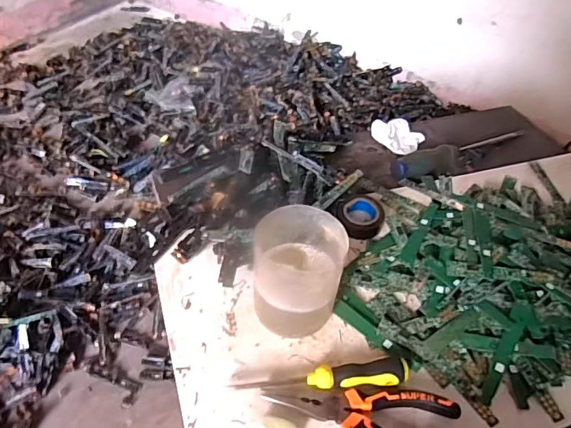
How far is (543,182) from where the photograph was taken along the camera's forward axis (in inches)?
23.36

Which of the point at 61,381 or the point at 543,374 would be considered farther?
the point at 61,381

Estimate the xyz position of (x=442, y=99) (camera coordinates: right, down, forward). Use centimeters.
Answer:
(43.6, -31.9, 131.1)

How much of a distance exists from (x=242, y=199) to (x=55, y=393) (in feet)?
1.778

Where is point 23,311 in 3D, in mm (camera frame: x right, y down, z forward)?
(-466, 173, 839)

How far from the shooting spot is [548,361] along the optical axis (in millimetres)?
419

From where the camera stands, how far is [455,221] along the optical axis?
51.8cm

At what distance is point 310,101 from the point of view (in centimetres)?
126.0

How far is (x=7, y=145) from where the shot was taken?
1.132 m

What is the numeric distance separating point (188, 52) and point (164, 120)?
10.86 inches

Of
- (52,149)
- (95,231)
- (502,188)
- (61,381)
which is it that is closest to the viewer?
(502,188)

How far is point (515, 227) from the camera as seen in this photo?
0.492 metres

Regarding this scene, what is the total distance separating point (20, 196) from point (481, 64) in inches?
45.43

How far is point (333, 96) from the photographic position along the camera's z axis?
1.313 m

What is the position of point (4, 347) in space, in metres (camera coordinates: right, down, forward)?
(-0.476, 0.226, 0.799)

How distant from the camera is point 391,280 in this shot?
46.6cm

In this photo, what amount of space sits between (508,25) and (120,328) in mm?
1099

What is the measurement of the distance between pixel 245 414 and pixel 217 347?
0.062 m

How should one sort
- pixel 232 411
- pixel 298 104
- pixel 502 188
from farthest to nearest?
pixel 298 104
pixel 502 188
pixel 232 411

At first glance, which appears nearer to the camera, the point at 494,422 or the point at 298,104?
the point at 494,422

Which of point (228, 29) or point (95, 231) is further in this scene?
point (228, 29)

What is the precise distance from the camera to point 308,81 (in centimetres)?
133.3

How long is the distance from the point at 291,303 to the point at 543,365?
236 mm
